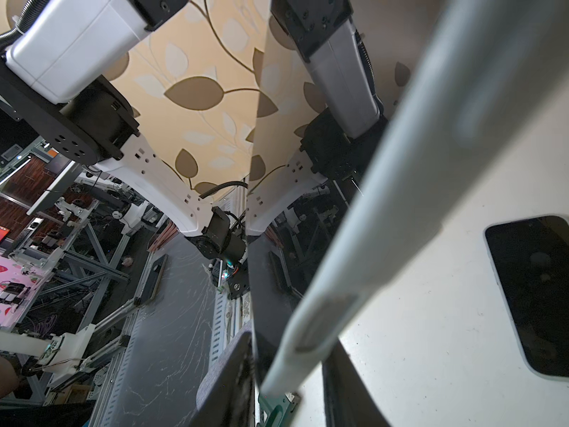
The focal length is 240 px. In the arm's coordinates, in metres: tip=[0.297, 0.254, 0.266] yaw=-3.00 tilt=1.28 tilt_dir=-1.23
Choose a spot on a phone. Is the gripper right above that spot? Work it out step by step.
Phone: at (559, 303)
Going straight down, the gripper lands at: (424, 407)
Gap right in the picture ~ 0.149 m
Gap up in the picture ~ 0.064 m
Picture right, in the arm's axes = (cos(yaw), sin(yaw)) = (cos(-3.00), sin(-3.00)) = (-0.990, -0.141)
Picture up, in the arm's axes = (-sin(yaw), cos(yaw)) = (0.141, -0.990)
Move = gap right * picture right + gap up * picture up = 0.149 * (-0.990, -0.141) + 0.064 * (0.141, -0.990) = (-0.138, -0.084) m
Goal = tip + move = (0.297, 0.254) + (-0.138, -0.084) = (0.159, 0.170) m
Length of the move = sqrt((-0.138)**2 + (-0.084)**2) = 0.162 m
Lined up (within 0.02 m)? 0.162 >= 0.02, so no
